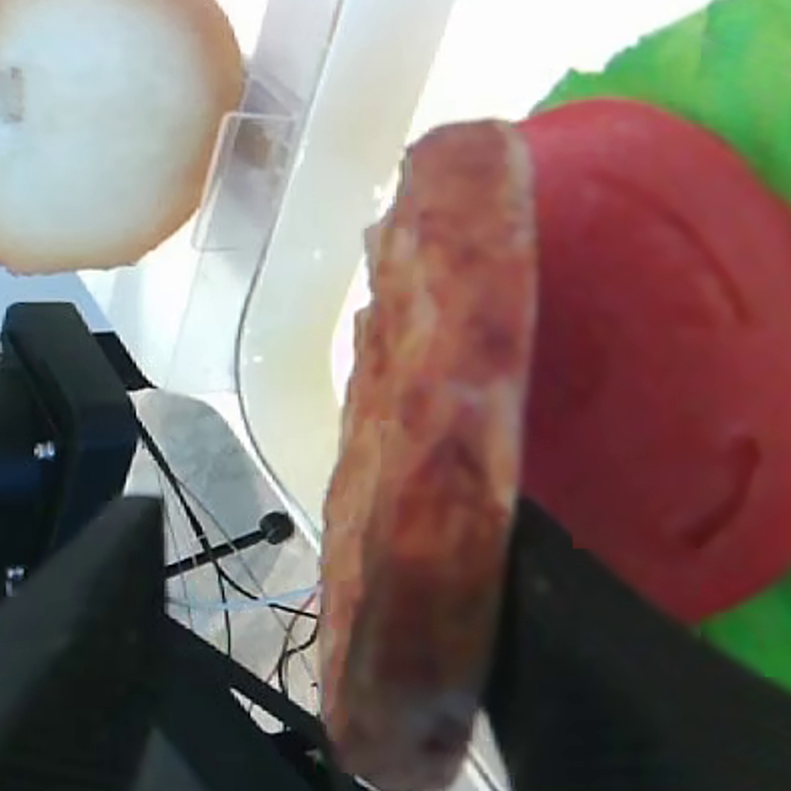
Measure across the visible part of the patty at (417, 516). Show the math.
Real size ≈ 8.0 cm
Endpoints: (376, 785), (480, 120)
Apparent size = sqrt((480 - 376)^2 + (785 - 120)^2) = 673 px
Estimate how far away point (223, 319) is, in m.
0.28
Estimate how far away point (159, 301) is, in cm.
35.9
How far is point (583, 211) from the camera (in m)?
0.15
